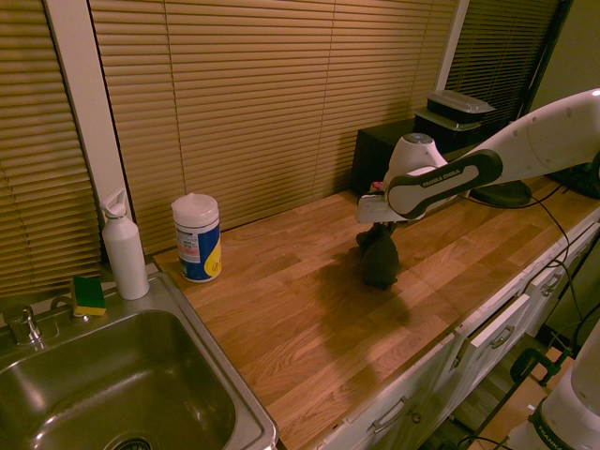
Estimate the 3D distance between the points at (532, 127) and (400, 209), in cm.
27.9
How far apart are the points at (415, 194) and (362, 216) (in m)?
0.226
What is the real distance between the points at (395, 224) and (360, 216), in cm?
12.5
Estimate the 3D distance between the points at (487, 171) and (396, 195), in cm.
19.1
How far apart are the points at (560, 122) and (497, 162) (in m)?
0.104
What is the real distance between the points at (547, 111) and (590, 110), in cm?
6.2
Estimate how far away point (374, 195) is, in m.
0.946
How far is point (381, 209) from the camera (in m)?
0.973
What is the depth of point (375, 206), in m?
0.957
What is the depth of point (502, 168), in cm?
63.9
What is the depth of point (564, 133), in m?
0.564
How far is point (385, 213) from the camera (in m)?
0.983
